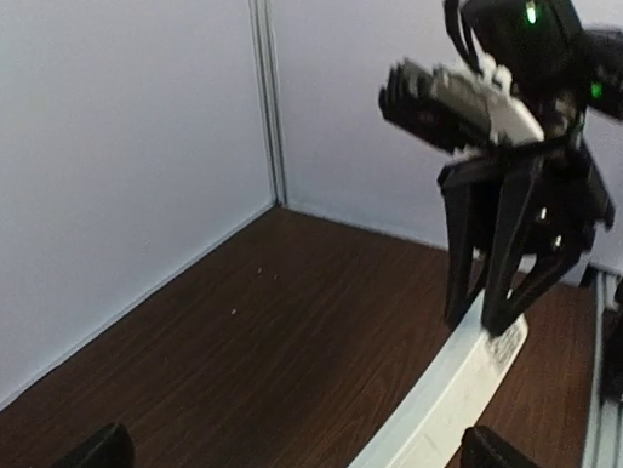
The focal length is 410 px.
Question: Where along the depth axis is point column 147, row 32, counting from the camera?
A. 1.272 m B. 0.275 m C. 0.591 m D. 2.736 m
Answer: C

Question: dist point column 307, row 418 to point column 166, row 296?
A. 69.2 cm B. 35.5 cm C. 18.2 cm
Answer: B

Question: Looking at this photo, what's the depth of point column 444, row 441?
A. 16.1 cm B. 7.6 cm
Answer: A

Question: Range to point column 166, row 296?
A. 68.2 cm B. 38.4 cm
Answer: A

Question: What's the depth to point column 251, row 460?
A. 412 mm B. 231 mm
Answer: A

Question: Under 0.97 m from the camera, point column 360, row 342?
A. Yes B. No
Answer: A

